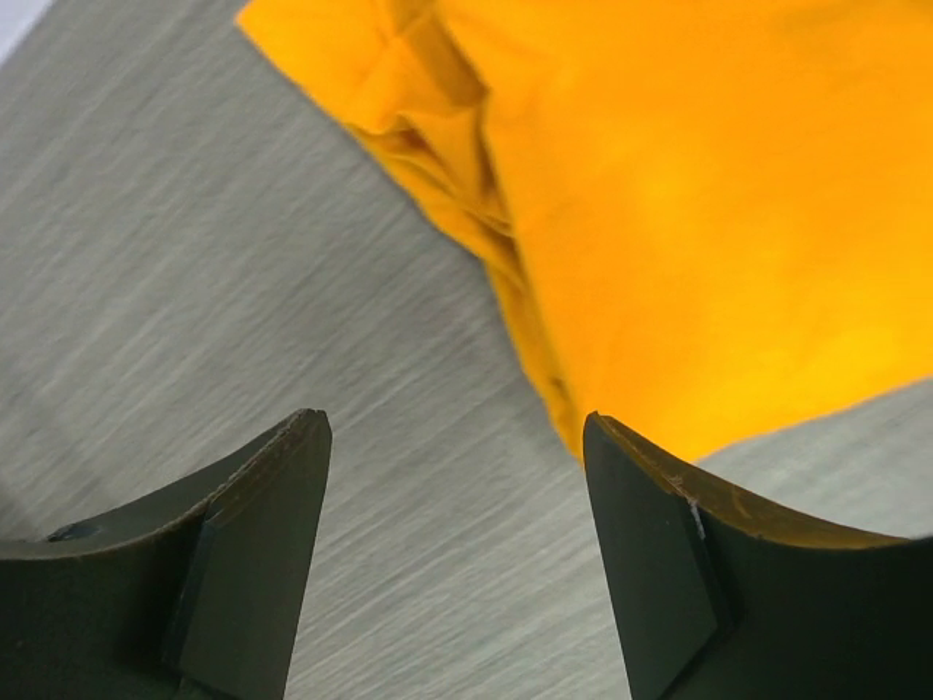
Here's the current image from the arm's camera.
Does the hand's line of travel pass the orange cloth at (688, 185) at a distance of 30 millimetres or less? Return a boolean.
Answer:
false
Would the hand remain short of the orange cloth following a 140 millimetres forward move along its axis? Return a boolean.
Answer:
false
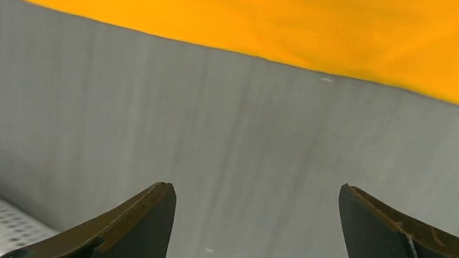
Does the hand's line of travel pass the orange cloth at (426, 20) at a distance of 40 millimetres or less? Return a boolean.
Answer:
false
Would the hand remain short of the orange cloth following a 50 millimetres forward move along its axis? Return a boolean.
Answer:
true
